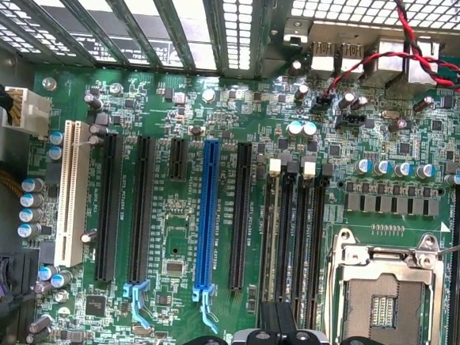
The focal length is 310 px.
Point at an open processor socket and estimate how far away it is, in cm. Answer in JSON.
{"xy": [384, 304], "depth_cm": 19.9}
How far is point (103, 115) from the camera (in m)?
0.196
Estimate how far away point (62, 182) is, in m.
0.181
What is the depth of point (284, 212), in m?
0.199
